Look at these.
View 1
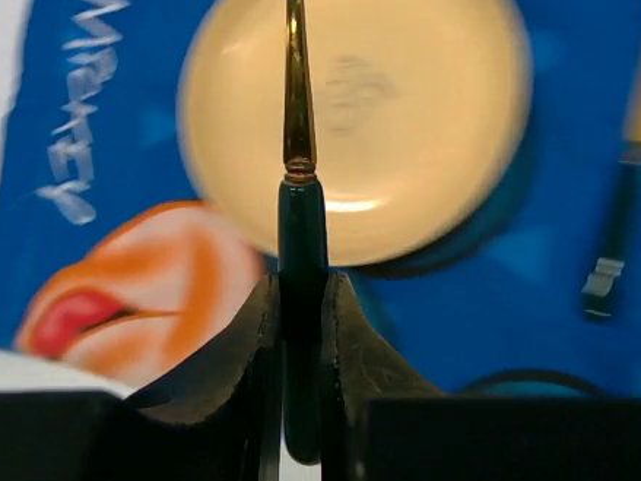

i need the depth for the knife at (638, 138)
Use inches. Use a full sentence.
The camera depth at the knife at (638, 138) is 11.5 inches.
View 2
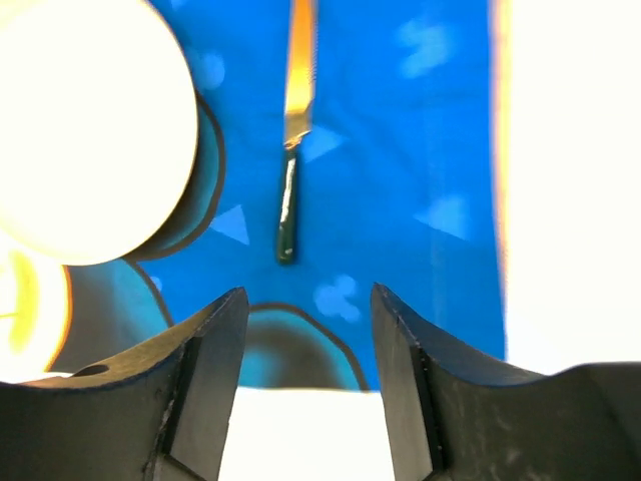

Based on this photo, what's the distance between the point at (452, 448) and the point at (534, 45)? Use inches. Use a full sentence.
The real-world distance between the point at (452, 448) and the point at (534, 45) is approximately 10.4 inches.
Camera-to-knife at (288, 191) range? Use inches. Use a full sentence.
From the lens, the knife at (288, 191) is about 10.8 inches away.
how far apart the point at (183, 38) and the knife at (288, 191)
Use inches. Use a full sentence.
The knife at (288, 191) lies at a distance from the point at (183, 38) of about 5.1 inches.
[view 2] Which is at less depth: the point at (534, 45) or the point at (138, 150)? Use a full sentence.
Looking at the point at (534, 45) and the point at (138, 150), what sits nearer the lens is the point at (534, 45).
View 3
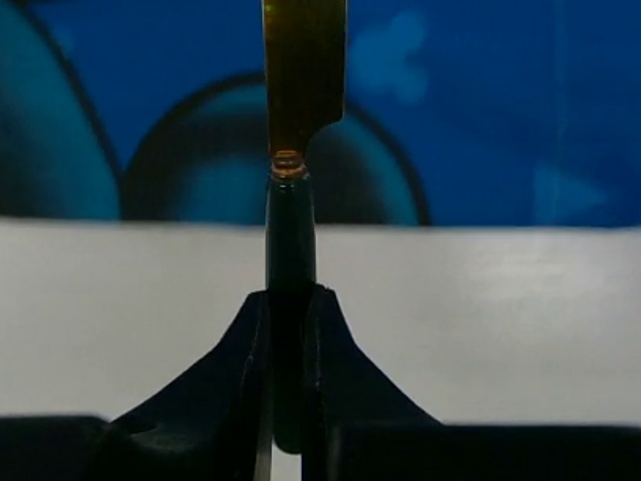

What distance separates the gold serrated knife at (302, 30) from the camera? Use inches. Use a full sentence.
Looking through the camera, the gold serrated knife at (302, 30) is about 4.8 inches away.
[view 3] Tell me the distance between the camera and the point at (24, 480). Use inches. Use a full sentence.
The image puts the point at (24, 480) at a depth of 1.3 inches.
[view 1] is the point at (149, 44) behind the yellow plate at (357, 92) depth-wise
Yes.
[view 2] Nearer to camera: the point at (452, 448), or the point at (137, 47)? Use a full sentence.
Out of the point at (452, 448) and the point at (137, 47), closest to the camera is the point at (452, 448).
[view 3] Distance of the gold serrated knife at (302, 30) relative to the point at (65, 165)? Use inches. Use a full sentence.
The straight-line distance between the point at (65, 165) and the gold serrated knife at (302, 30) is 7.9 inches.
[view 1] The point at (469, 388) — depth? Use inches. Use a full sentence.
As far as I can tell, the point at (469, 388) is 12.3 inches from the camera.
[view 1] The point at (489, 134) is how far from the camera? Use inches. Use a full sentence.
The camera depth at the point at (489, 134) is 12.0 inches.
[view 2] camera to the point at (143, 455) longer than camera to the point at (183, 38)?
No.
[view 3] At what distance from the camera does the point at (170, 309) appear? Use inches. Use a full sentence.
Relative to the camera, the point at (170, 309) sits at a depth of 11.9 inches.
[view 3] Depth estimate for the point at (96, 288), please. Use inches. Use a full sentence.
The camera depth at the point at (96, 288) is 11.9 inches.
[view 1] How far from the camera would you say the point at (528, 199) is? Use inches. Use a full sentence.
The point at (528, 199) has a depth from the camera of 12.1 inches.
